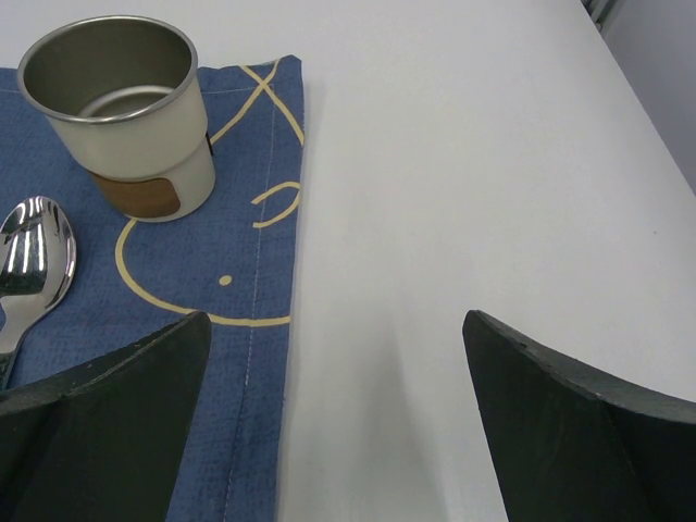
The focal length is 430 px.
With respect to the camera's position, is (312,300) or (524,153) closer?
(312,300)

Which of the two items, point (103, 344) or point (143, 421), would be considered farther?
point (103, 344)

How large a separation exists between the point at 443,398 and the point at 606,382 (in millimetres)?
127

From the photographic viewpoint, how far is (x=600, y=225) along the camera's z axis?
0.275 m

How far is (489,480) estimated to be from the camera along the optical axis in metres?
0.192

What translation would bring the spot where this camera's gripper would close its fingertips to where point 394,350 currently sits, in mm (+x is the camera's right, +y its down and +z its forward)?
(28, 24, 71)

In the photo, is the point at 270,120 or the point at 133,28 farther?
the point at 270,120

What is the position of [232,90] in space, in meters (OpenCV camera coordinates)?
(-0.083, -0.124, 0.302)

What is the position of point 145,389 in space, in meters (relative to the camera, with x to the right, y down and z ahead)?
(-0.048, 0.030, 0.101)

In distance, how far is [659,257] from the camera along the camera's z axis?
0.266 metres

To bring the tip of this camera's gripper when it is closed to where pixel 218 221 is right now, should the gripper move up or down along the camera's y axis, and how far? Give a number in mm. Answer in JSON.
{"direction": "up", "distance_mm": 46}

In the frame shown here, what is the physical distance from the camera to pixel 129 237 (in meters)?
0.241

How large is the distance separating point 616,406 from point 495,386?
0.167ft

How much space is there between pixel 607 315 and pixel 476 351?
14.5 centimetres

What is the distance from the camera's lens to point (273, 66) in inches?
11.79

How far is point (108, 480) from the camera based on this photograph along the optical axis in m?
0.085

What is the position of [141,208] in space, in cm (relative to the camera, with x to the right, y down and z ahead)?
(-11.4, -3.1, 23.4)

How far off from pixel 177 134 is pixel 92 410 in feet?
0.513

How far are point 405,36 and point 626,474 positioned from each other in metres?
0.383

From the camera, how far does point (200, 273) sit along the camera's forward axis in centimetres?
23.3

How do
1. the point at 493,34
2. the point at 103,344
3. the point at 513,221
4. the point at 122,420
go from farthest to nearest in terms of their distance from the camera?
1. the point at 493,34
2. the point at 513,221
3. the point at 103,344
4. the point at 122,420

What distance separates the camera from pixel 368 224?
0.261 meters

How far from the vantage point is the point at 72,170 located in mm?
262

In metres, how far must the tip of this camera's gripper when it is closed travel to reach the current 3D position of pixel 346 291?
0.087

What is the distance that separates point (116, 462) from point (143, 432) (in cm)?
1.1

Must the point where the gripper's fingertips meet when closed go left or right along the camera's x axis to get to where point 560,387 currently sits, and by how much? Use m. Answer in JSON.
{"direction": "right", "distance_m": 0.048}

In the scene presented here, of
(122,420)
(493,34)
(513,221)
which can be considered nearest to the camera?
(122,420)
